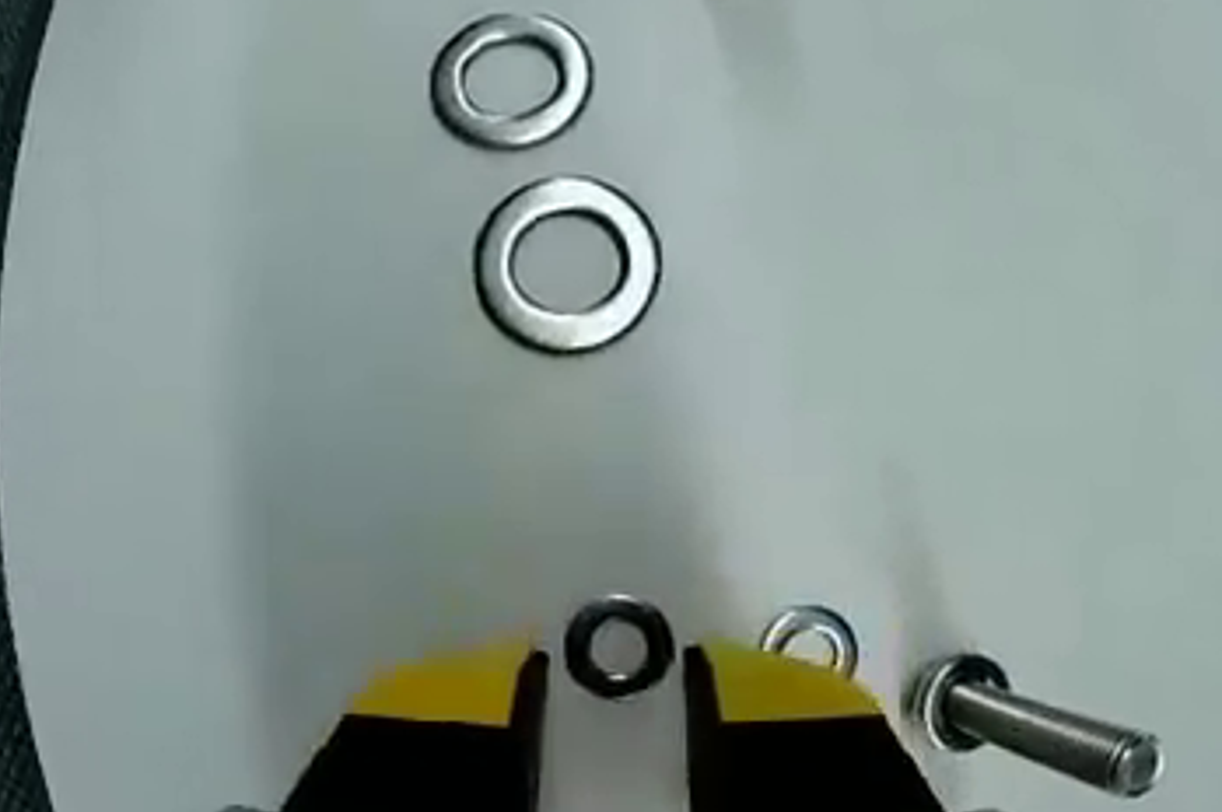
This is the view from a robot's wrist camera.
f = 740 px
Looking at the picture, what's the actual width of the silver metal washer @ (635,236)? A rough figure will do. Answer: approximately 35 millimeters
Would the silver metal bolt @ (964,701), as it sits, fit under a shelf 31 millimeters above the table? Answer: no
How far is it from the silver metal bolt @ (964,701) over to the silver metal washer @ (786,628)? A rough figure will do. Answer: approximately 37 millimeters
